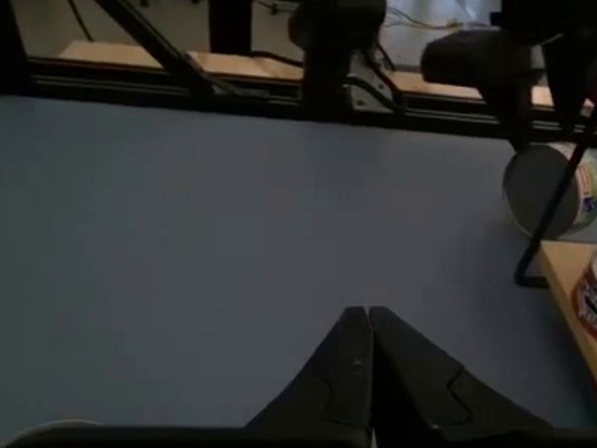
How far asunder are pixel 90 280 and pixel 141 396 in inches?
4.40

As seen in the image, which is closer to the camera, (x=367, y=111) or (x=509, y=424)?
(x=509, y=424)

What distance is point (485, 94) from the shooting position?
36.3 centimetres

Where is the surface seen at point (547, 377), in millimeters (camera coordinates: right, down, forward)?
(172, 106, 322)

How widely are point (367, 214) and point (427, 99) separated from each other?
24.1cm

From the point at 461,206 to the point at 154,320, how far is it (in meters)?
0.303

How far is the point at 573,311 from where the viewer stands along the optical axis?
1.022 feet

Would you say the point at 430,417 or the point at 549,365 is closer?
the point at 430,417

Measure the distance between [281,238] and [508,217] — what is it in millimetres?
224

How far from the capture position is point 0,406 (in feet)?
0.926

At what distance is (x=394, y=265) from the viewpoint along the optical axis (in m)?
0.398

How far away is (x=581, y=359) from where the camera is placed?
1.099ft

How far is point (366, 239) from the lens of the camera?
42.1 cm

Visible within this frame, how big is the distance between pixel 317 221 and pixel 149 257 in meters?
0.145

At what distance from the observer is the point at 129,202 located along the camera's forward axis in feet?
1.436

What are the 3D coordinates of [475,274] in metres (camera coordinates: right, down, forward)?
(0.148, 0.042, 0.397)

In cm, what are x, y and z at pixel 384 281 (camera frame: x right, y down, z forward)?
(6.9, 4.6, 38.3)

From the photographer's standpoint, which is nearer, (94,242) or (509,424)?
(509,424)

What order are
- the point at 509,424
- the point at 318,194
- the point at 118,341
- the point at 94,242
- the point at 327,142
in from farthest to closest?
the point at 327,142 → the point at 318,194 → the point at 94,242 → the point at 118,341 → the point at 509,424

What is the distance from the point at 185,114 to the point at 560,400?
0.468 metres

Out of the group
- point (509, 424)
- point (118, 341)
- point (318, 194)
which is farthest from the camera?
point (318, 194)

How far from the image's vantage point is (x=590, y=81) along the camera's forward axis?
365 millimetres

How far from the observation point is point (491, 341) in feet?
1.126
